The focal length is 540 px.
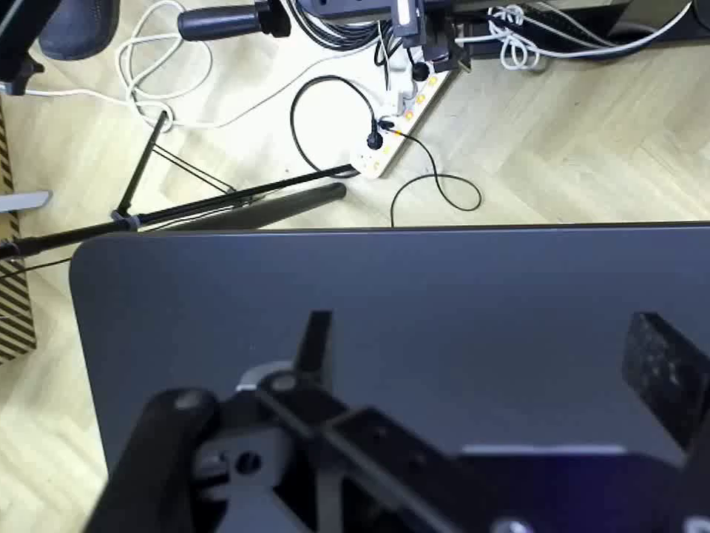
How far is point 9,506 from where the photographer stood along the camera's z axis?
2.191 meters

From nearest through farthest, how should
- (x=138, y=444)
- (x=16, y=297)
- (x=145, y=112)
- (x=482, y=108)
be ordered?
(x=138, y=444), (x=482, y=108), (x=145, y=112), (x=16, y=297)

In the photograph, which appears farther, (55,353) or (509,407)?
(55,353)

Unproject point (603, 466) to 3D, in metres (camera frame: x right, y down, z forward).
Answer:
(0.043, 0.035, 0.092)

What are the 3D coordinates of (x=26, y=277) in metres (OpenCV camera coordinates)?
(-1.087, 0.038, 1.862)

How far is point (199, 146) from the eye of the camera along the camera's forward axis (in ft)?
4.962

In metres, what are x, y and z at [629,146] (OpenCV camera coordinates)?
(0.597, -0.260, 1.152)

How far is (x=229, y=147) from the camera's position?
58.40 inches

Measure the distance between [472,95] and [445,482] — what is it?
125.7cm

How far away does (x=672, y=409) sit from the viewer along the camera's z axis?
0.132 metres

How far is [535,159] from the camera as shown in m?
1.222

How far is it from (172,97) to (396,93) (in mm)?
630

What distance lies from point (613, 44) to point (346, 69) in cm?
59.9

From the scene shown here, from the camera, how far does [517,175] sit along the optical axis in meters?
1.244

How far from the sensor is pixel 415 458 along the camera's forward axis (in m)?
0.087

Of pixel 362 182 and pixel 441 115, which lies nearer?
pixel 441 115

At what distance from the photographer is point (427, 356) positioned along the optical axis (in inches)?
18.09

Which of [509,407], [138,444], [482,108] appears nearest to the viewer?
[138,444]

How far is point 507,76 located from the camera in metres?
1.199

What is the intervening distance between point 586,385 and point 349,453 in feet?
1.276

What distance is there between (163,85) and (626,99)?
1164 millimetres

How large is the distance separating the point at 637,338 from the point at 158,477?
0.130 m
